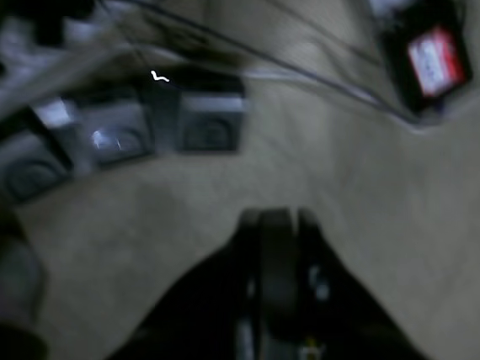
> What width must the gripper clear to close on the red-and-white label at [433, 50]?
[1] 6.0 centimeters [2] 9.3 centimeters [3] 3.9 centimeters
1
